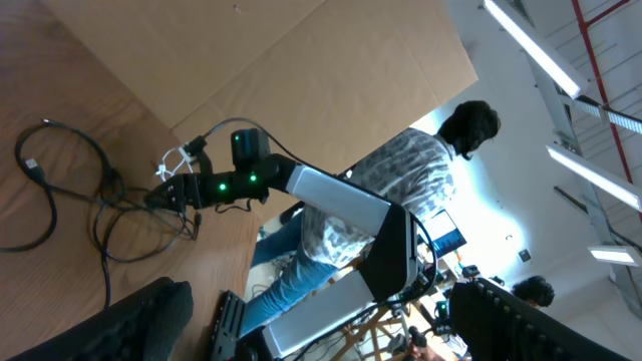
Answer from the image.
| Distance (the surface at (540, 21), the surface at (523, 113)) | 100 centimeters |
| farther from viewpoint the surface at (140, 78) vs the surface at (571, 69) | the surface at (571, 69) |
| camera range gap the surface at (523, 113) over the surface at (325, 96) | 258 centimeters |
| range to the surface at (540, 21) | 276 centimeters |
| the surface at (434, 167) depth value | 120 centimeters |
| depth reading for the surface at (46, 305) | 44 centimeters |
| the surface at (571, 69)–the surface at (140, 78) distance | 299 centimeters |
